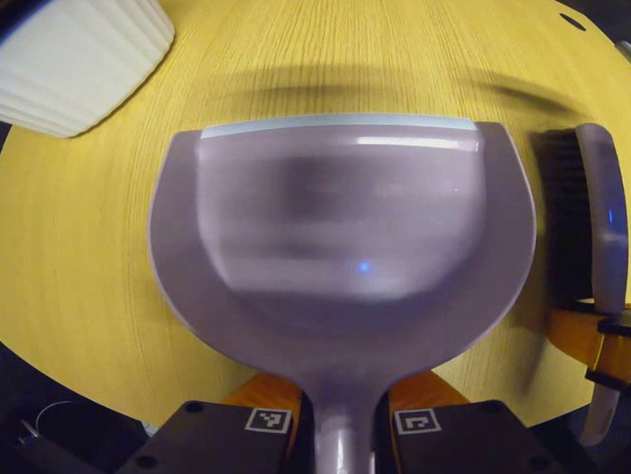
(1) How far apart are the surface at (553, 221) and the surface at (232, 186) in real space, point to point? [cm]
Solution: Roughly 19.3 cm.
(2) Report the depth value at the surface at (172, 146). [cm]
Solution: Roughly 13.4 cm.
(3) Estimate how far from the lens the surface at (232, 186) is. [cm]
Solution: Roughly 14.4 cm.
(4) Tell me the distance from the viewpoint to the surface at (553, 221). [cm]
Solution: Roughly 13.3 cm.
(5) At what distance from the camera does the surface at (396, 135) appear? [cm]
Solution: Roughly 13.5 cm.
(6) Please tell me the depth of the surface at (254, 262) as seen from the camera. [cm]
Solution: Roughly 14.0 cm.
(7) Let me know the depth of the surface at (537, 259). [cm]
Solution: Roughly 13.2 cm.
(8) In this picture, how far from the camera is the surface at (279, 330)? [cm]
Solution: Roughly 12.6 cm.
